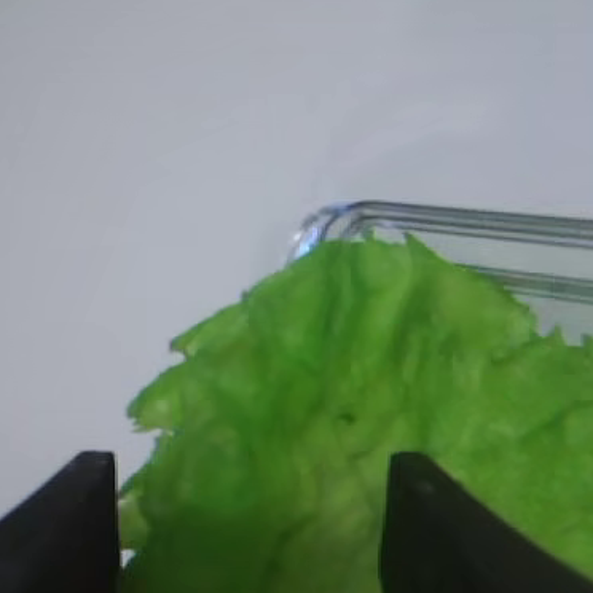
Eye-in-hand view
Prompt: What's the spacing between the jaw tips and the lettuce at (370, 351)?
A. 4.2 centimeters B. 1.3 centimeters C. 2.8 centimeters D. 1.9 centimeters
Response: A

